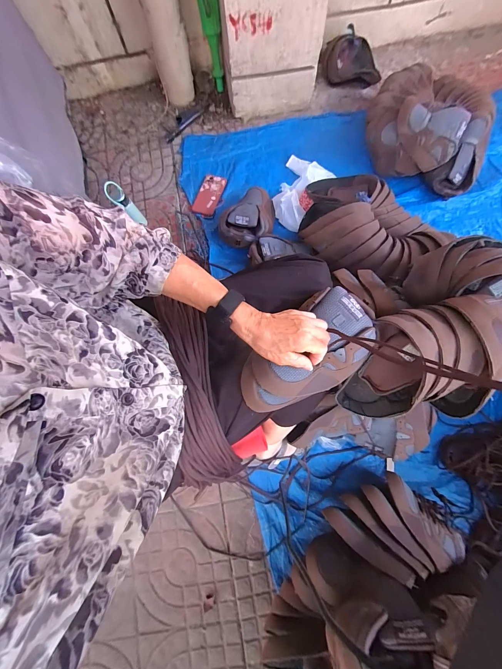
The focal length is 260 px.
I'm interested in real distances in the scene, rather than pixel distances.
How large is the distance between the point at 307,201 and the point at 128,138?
0.80 m

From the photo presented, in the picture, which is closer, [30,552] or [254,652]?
[30,552]

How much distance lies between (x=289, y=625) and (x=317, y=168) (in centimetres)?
124.5

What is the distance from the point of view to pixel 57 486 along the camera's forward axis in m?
0.18

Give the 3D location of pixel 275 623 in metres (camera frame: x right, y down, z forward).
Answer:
(0.047, 0.568, 0.518)

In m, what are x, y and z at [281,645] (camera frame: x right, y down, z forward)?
(0.055, 0.560, 0.474)

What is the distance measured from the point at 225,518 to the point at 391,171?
3.887ft

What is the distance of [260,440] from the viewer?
20.70 inches

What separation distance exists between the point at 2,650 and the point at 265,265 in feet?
1.64

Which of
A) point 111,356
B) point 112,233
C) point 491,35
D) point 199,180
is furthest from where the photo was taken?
point 491,35

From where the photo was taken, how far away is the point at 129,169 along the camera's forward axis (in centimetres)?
101.5

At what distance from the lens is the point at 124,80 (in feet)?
3.59

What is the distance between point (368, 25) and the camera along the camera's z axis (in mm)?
1074

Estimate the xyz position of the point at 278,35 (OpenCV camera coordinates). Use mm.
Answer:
(88, -952, 839)

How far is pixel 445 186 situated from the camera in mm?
879

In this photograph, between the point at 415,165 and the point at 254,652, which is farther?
the point at 415,165

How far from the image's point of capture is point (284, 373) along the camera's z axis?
38.0 centimetres

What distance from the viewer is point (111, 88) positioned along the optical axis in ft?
3.65

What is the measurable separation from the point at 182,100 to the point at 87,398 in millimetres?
1339

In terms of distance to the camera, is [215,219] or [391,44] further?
[391,44]

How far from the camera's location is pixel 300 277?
45.4cm

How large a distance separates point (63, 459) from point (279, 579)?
2.267 ft

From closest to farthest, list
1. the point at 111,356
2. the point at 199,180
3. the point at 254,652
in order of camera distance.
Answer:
the point at 111,356 < the point at 254,652 < the point at 199,180
